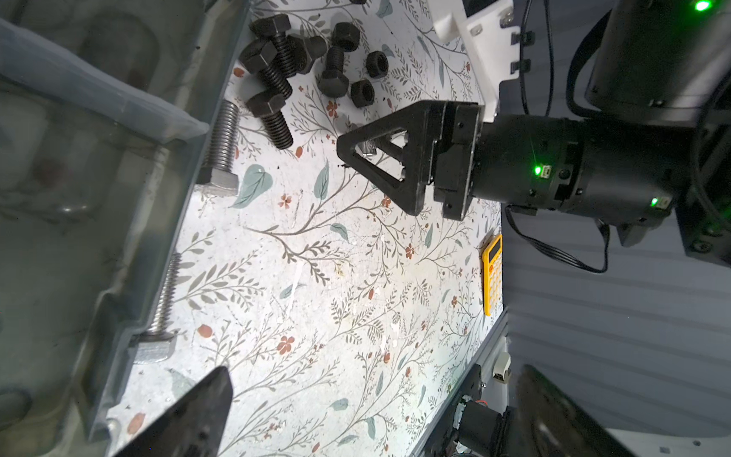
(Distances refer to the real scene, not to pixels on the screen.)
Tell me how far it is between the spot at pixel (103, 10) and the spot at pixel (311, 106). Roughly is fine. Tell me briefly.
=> 0.12 m
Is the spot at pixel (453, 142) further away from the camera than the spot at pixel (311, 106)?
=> No.
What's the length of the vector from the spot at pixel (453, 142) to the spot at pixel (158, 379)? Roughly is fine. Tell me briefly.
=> It's about 0.21 m.
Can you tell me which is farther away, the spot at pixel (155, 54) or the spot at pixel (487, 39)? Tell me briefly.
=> The spot at pixel (487, 39) is the farther one.
